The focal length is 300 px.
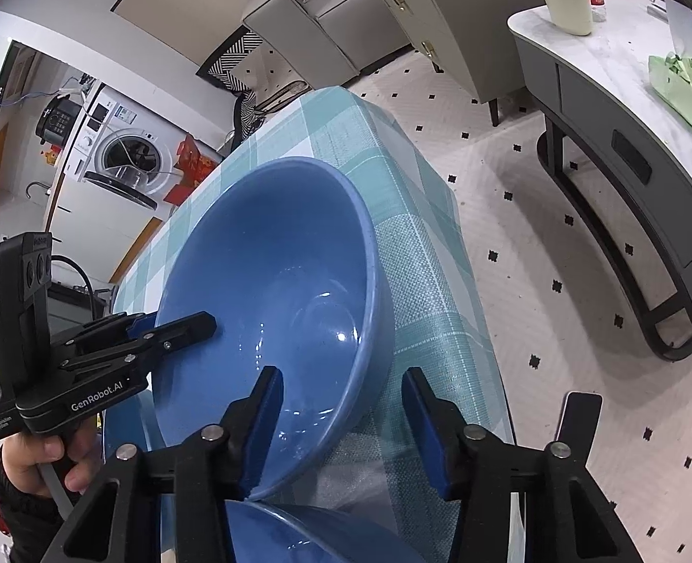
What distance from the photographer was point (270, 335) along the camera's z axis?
202 mm

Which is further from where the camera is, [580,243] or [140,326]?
[580,243]

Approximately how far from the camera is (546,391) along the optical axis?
438 millimetres

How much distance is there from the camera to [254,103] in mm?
1557

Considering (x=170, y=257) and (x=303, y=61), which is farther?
(x=303, y=61)

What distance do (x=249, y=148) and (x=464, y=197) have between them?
50.2cm

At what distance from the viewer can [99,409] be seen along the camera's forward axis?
106mm

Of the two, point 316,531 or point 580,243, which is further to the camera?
point 580,243

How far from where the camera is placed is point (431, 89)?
825mm

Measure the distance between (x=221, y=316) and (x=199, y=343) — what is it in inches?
0.99

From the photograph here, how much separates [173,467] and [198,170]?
154.2 cm

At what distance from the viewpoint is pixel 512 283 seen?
54.1 centimetres

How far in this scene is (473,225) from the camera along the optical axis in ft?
2.049

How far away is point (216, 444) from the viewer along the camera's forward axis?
0.223ft

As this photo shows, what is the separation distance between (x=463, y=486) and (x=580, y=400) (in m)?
0.532

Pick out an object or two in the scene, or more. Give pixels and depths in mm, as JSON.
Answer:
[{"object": "table", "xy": [430, 236], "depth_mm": 198}]

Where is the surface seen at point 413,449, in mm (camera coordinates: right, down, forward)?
(38, 91, 145)

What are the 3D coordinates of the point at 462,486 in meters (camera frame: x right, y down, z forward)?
(0.030, 0.051, 0.059)
